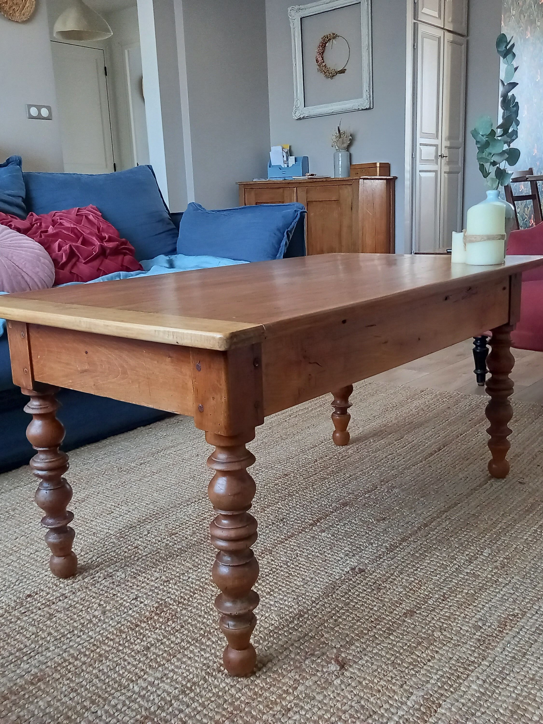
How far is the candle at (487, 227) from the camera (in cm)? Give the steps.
Opposite edges: (488, 190), (488, 264)
True size ≈ 15.2 cm
Apparent size = 264 − 190 = 74 px
Focal length ≈ 700 px
Depth = focal length × true size / apparent size = 700 × 15.2 / 74 = 143.8 cm
